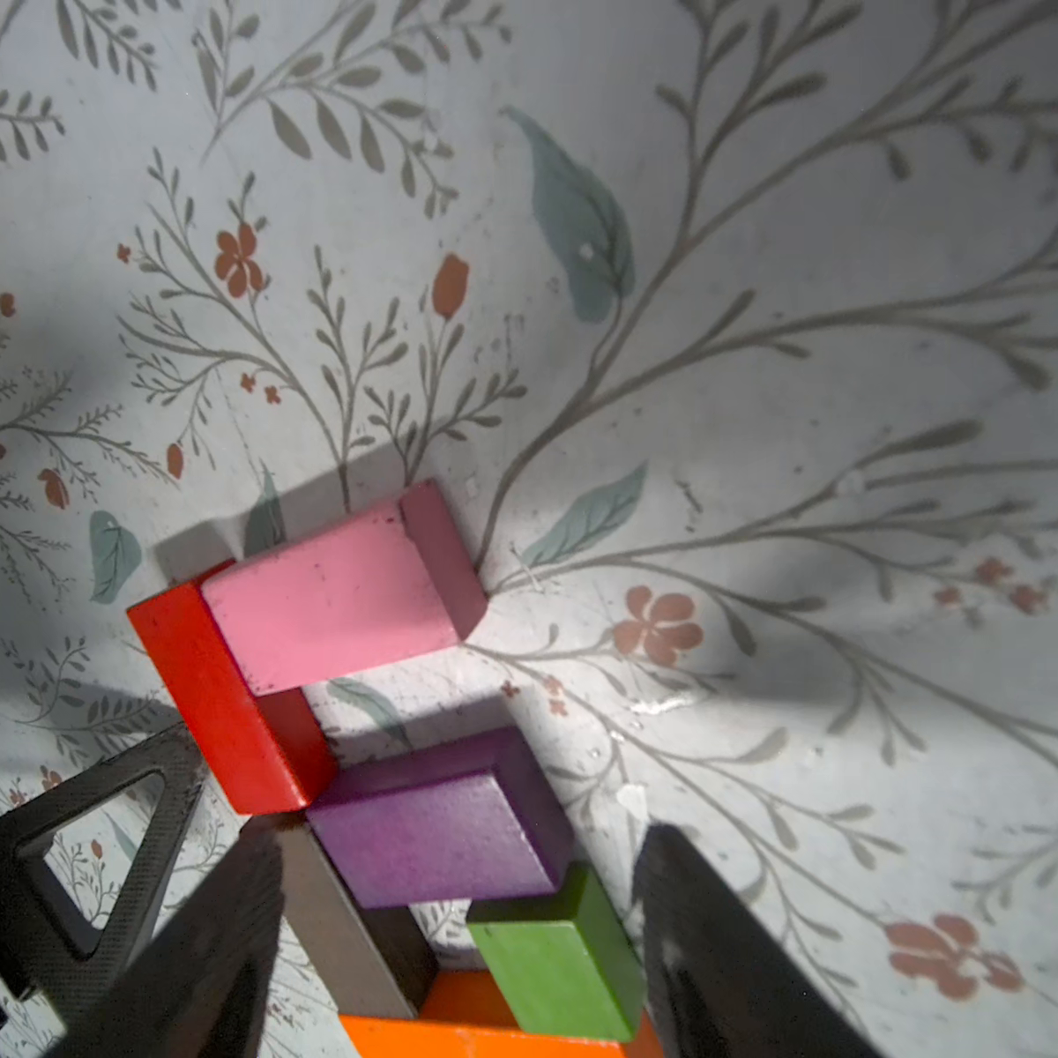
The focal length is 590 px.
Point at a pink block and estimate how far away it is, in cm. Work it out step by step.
Location: (361, 597)
Opposite edges: (317, 533), (376, 666)
Apparent size = √((376 - 317)² + (666 - 533)²) = 145 px
Actual size ≈ 2.8 cm
Depth = focal length × actual size / apparent size = 590 × 2.8 / 145 = 11.4 cm
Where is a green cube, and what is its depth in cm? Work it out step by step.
Location: (555, 945)
Opposite edges: (504, 994), (626, 936)
Apparent size = √((626 - 504)² + (994 - 936)²) = 135 px
Actual size ≈ 3.2 cm
Depth = focal length × actual size / apparent size = 590 × 3.2 / 135 = 14.0 cm
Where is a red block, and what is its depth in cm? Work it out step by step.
Location: (261, 736)
Opposite edges: (177, 586), (298, 808)
Apparent size = √((298 - 177)² + (808 - 586)²) = 253 px
Actual size ≈ 6.0 cm
Depth = focal length × actual size / apparent size = 590 × 6.0 / 253 = 14.0 cm
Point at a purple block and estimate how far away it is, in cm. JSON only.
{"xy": [437, 824], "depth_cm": 13.3}
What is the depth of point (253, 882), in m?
0.089
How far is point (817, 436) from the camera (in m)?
0.092
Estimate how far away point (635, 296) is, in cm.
9.6
